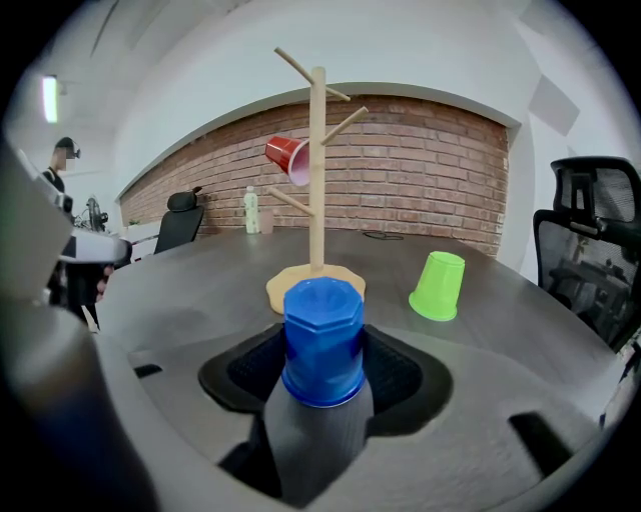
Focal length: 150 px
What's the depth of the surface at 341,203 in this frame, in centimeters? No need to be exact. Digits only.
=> 73
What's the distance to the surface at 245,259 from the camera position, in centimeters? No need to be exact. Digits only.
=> 37
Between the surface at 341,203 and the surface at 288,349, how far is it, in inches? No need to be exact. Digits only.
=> 28
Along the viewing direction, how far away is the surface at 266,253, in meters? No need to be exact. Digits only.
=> 0.41
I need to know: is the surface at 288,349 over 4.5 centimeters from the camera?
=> Yes
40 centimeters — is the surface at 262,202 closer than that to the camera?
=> No
